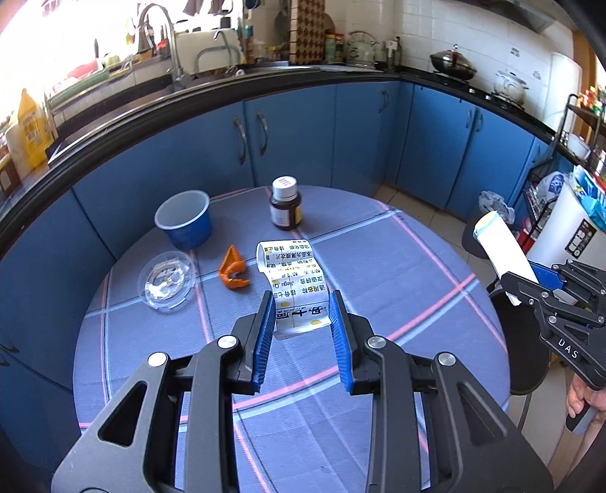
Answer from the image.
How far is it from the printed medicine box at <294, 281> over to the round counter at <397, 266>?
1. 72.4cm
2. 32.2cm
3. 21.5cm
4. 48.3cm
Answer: 3. 21.5cm
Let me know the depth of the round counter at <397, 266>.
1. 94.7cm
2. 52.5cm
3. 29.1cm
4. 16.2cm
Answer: 3. 29.1cm
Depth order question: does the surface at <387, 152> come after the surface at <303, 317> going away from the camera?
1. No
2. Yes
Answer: 2. Yes
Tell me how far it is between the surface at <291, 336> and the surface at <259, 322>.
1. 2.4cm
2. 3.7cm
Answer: 2. 3.7cm
